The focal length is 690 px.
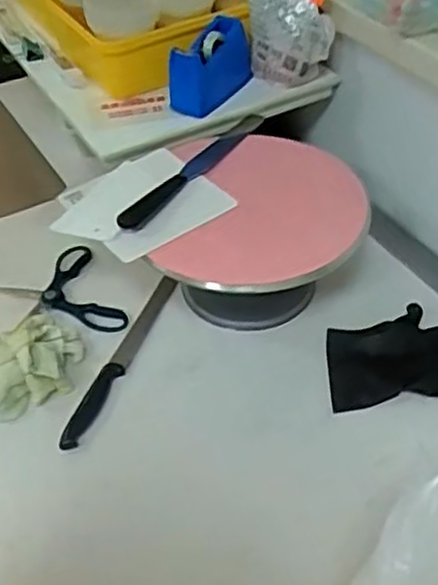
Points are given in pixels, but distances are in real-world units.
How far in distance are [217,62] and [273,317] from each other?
14.30 inches

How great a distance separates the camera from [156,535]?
0.724 m

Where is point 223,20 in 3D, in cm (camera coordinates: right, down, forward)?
(0.7, -36.9, 94.1)

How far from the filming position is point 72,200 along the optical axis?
830 mm

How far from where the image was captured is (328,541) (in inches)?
27.22

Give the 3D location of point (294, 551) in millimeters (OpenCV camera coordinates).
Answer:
(76, 260, 693)

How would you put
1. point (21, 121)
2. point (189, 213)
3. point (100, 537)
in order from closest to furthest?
point (100, 537), point (189, 213), point (21, 121)

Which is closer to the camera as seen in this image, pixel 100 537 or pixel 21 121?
pixel 100 537

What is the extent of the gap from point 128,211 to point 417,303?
367 millimetres

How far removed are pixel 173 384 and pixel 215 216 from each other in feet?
0.662

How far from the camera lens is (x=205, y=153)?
90.8 centimetres

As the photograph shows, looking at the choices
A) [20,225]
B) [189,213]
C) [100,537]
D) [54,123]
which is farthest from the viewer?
[54,123]

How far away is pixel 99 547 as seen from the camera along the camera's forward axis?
2.348 feet

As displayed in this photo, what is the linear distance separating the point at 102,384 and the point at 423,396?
14.73 inches

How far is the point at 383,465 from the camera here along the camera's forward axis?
732mm

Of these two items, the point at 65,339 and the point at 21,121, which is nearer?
the point at 65,339

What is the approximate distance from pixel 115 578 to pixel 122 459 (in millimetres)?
121

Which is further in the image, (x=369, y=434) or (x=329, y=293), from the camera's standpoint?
(x=329, y=293)

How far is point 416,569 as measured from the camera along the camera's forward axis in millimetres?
403

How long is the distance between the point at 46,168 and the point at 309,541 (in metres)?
0.749

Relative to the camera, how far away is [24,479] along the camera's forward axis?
0.756 metres

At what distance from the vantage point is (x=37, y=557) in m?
0.714

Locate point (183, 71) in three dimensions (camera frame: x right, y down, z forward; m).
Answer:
(-0.048, -0.297, 0.931)
